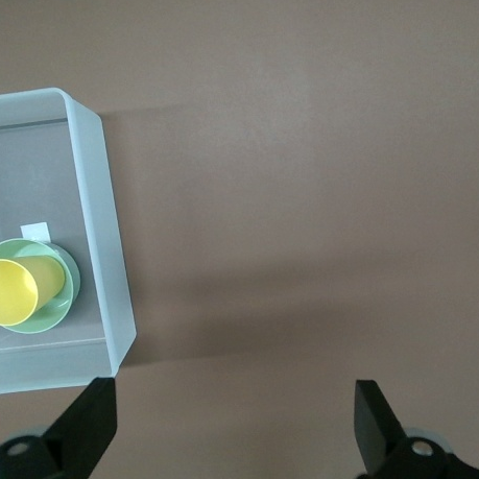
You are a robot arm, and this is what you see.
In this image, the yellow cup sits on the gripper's left.
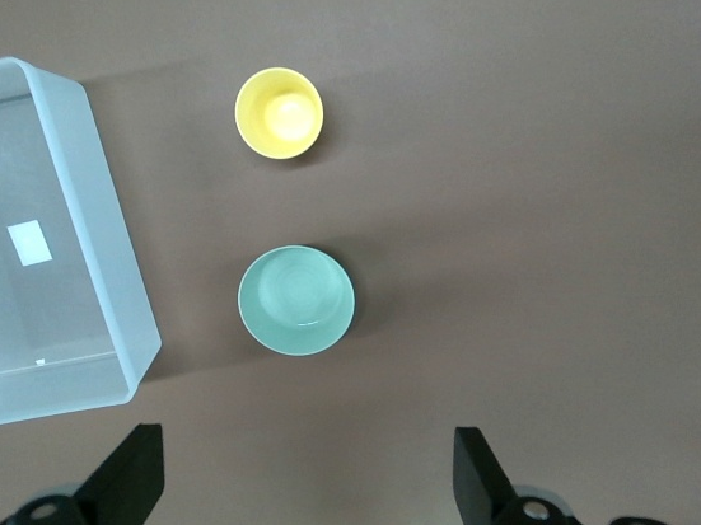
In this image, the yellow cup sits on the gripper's left.
